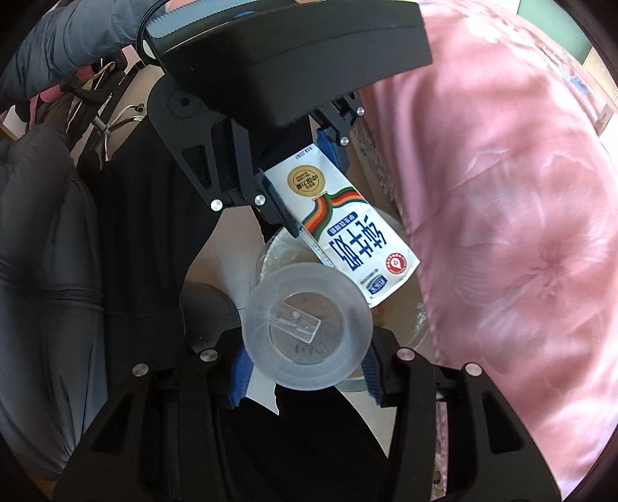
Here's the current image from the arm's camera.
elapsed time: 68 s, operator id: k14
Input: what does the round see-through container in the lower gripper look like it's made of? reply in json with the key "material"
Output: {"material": "plastic"}
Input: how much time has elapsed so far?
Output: 68 seconds have elapsed.
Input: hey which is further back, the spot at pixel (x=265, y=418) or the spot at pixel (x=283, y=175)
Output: spot at pixel (x=265, y=418)
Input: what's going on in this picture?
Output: two black grippers are holding things over a clear bin, one with a small printed carton and the other with a translucent round container, next to shiny pink bedding.
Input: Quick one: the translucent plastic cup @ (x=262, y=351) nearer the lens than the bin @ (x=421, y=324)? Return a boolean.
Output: True
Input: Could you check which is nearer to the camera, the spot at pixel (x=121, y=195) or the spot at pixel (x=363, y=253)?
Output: spot at pixel (x=363, y=253)
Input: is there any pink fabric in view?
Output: yes, there is
